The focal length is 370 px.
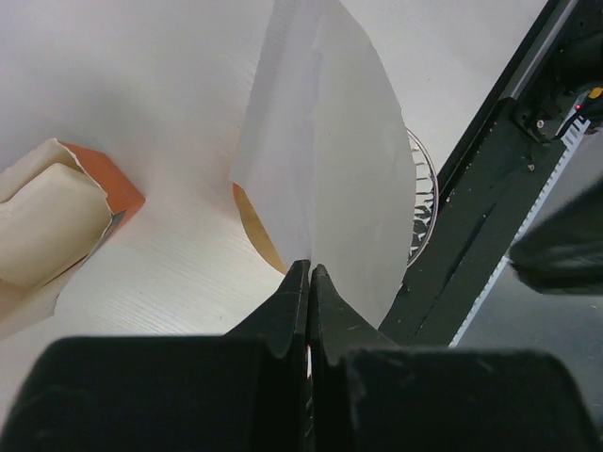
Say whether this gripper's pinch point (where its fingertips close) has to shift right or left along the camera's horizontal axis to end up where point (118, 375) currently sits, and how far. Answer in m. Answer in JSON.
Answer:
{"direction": "left", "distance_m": 0.017}

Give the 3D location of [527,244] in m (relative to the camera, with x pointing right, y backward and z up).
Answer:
(0.057, -0.094, -0.005)

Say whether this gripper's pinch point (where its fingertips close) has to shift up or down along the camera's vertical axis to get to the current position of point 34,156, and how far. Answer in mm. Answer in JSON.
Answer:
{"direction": "up", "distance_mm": 60}

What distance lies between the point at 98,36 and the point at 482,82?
0.41 m

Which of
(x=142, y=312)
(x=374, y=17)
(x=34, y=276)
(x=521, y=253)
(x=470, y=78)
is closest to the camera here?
(x=521, y=253)

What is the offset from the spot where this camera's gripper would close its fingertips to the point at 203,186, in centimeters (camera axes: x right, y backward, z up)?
(-10.1, -20.7, 5.7)

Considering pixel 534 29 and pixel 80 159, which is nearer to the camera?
pixel 80 159

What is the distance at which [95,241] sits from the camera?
12.12 inches

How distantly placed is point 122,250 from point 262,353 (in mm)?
347

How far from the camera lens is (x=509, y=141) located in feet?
1.48

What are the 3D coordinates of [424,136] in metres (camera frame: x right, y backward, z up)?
(0.135, -0.421, 0.104)

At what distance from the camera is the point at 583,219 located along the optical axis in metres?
0.09

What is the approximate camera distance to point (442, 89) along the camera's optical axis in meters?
0.42

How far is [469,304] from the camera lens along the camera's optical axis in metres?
0.47

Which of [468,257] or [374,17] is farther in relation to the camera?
[468,257]

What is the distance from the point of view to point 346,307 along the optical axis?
9.7cm

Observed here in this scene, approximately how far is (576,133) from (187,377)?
599mm

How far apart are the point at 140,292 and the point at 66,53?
21.9 centimetres

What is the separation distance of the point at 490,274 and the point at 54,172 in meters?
0.47

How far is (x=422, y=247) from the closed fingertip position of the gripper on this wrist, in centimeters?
31.4

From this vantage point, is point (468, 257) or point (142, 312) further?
point (468, 257)

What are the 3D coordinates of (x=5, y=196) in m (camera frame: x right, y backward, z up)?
(-0.183, -0.221, 0.018)

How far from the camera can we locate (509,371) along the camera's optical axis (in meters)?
0.03

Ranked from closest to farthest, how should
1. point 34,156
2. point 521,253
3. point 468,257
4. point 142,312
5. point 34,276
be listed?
point 521,253 → point 34,156 → point 34,276 → point 142,312 → point 468,257

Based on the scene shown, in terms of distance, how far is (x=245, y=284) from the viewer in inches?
15.06

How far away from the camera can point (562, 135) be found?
0.46m

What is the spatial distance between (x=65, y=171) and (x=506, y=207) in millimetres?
468
